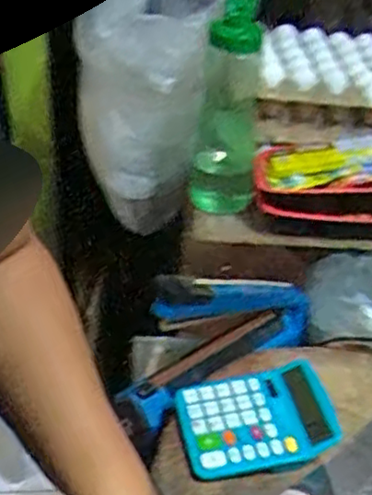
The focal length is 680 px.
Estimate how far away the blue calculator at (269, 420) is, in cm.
68.6
